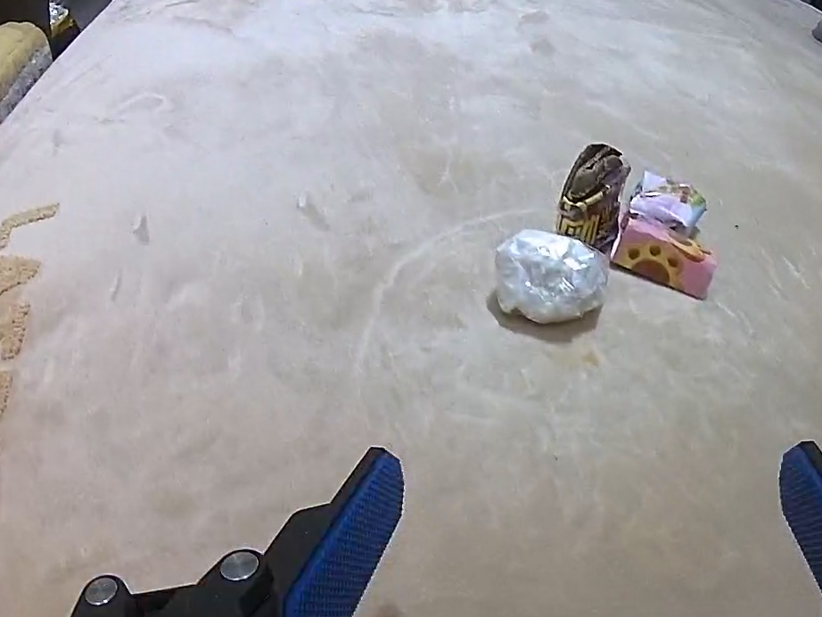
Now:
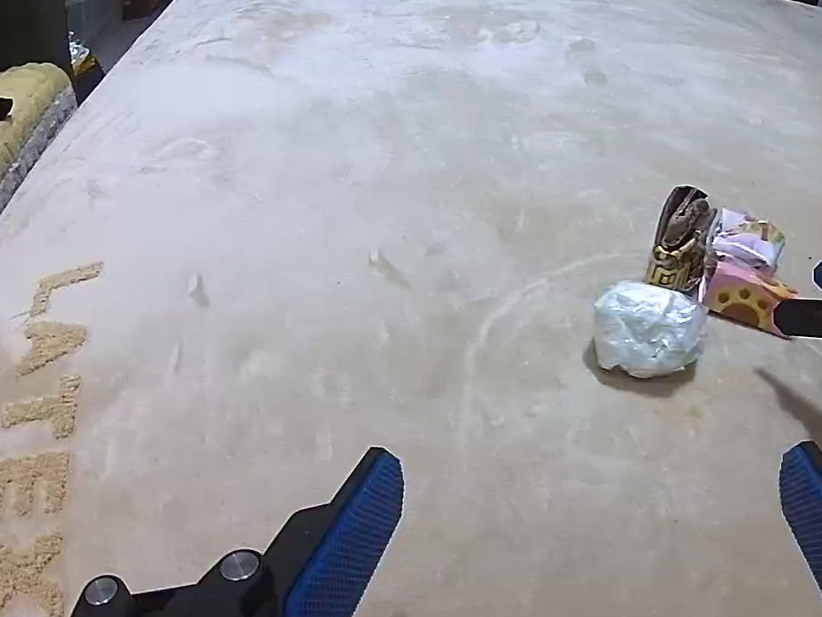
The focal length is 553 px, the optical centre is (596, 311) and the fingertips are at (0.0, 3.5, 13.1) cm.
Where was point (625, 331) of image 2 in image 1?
[523, 274]
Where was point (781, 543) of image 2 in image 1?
[666, 489]
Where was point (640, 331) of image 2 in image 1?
[537, 276]
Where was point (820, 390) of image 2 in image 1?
[728, 348]
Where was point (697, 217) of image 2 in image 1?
[607, 172]
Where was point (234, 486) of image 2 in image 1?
[151, 400]
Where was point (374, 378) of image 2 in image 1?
[286, 309]
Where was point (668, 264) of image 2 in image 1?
[573, 215]
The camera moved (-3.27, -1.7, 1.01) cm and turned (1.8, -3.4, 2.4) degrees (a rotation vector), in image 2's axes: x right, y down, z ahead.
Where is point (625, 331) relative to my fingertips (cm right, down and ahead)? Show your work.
Same point in image 1: (523, 274)
Lens distortion: small
Corrected for the turn = (523, 274) rotated by (-1.8, 3.4, -2.4) degrees = (555, 294)
Shift in x = 555 − 625 = -70 px
Pixels from centre = 555 − 596 = -41 px
Depth = (focal length × move right − pixels from centre × move ahead) / shift = (553 × (-3.27) − (-41) × 1.01) / (-70) = (-1808.31 − (-41.41)) / (-70) = -1766.9 / (-70) = 25.2 cm
Right of the camera = (x − centre x) × depth / focal length = (625 − 596) × 25.2 / 553 = 1.3 cm
Down from the camera = (y − centre y) × depth / focal length = (331 − 311) × 25.2 / 553 = 0.9 cm
Offset = (right, down, depth) − fingertips = (1.3, 0.9, 25.2) − (0.0, 3.5, 13.1) = (1.3, -2.6, 12.1) cm
If I closed now, would that point be between the fingertips? no
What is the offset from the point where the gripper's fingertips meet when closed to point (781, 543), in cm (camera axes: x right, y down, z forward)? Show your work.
Same point in image 1: (666, 489)
Lens distortion: too large to triangulate
Estimated depth ≈ 21.3 cm
Right of the camera ≈ 8.0 cm
Down from the camera ≈ 10.0 cm
Offset = (right, down, depth) − fingertips = (8.0, 10.0, 21.3) − (0.0, 3.5, 13.1) = (8.0, 6.5, 8.2) cm
If I closed now, would that point be between the fingertips? no
